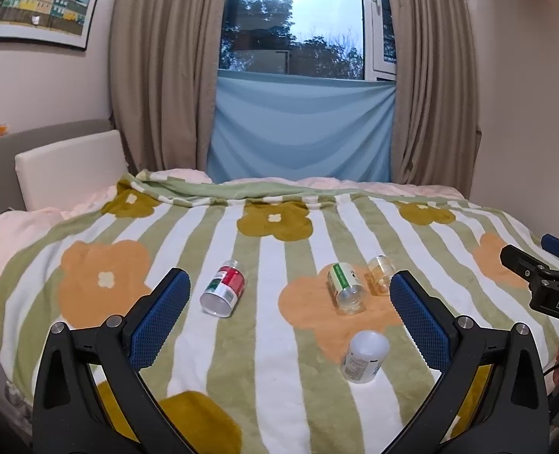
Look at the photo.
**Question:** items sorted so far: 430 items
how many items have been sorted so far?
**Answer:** 430 items have been sorted so far.

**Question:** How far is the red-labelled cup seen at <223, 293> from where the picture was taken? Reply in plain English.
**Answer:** Somewhere near 42.5 centimetres.

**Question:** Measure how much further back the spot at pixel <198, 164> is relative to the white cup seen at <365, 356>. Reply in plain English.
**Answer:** by 89.5 centimetres

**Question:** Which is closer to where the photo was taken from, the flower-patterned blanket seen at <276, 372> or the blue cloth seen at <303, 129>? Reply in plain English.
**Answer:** That's the flower-patterned blanket.

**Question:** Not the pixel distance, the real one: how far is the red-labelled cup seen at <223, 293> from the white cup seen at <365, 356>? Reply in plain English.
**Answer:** Roughly 26.7 centimetres in a straight line.

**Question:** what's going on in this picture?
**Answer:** a gripper with blue pads is held over a bed with a striped, flowery cover and a few small cup-like containers lying on it.

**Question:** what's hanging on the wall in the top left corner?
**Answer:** a framed picture

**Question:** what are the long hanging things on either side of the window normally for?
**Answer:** blocking light and giving privacy

